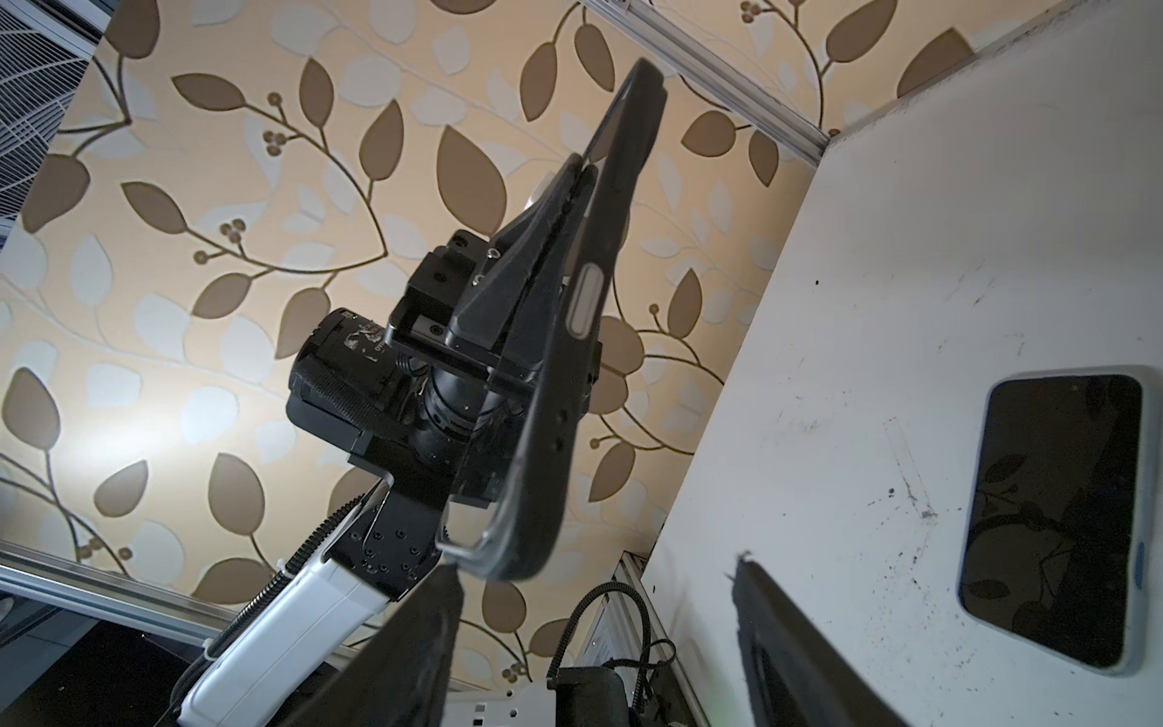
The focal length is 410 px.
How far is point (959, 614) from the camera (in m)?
0.26
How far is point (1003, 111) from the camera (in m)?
0.38
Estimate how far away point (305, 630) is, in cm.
26.6
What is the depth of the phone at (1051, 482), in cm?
22.4
